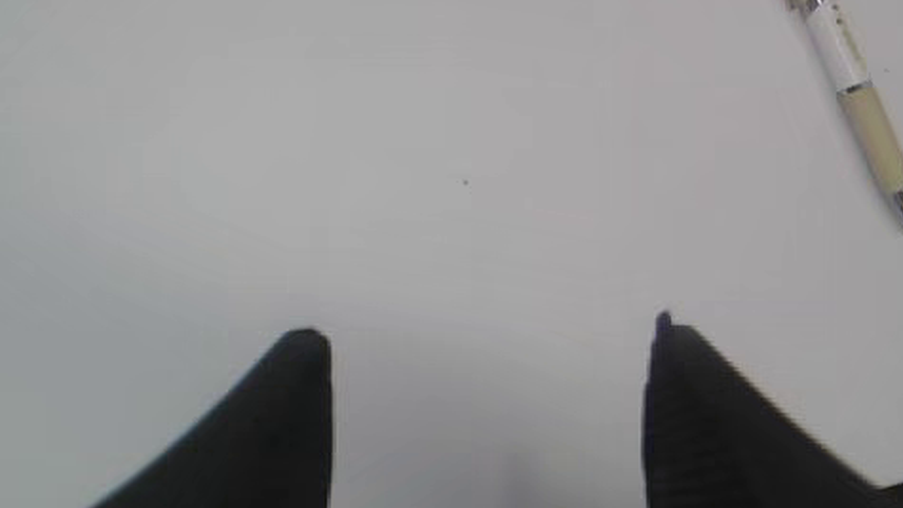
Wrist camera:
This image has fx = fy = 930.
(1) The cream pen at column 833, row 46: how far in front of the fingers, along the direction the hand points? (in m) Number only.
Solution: 0.222
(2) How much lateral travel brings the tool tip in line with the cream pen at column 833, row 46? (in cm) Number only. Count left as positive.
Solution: -12.4
